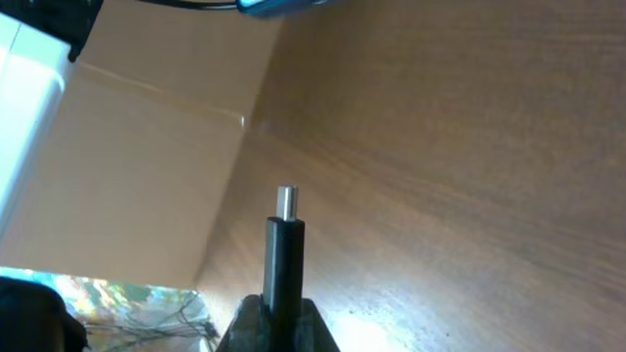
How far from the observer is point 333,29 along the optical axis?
722mm

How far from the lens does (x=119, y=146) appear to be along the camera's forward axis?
838mm

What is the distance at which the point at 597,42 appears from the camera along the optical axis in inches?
14.18

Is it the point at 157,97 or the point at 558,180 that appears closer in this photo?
the point at 558,180

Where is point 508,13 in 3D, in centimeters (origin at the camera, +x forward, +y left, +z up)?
(43.8, -19.8, 16.5)

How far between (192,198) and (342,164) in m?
0.453

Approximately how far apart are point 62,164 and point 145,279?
1.027ft

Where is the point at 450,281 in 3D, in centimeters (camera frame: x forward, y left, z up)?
(42.0, -13.1, -10.1)

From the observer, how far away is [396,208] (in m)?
0.502

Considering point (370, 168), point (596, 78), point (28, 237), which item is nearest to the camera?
point (596, 78)

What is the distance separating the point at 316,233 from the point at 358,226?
0.290 feet

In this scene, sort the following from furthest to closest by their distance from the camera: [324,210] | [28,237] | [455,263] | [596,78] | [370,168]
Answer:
[28,237] → [324,210] → [370,168] → [455,263] → [596,78]

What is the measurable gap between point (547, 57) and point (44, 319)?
0.459 metres

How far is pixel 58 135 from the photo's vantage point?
2.586 ft

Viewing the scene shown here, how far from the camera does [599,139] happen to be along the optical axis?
1.123 ft

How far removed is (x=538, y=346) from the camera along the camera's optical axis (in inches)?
13.49

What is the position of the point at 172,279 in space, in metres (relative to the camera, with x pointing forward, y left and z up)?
(0.973, 0.324, -0.238)

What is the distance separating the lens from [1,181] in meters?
0.217

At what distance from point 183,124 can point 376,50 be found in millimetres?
455

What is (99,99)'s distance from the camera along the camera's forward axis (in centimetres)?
79.6

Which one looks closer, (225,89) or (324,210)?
(324,210)

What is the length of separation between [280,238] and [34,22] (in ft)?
0.613

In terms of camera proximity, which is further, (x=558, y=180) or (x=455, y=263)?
(x=455, y=263)
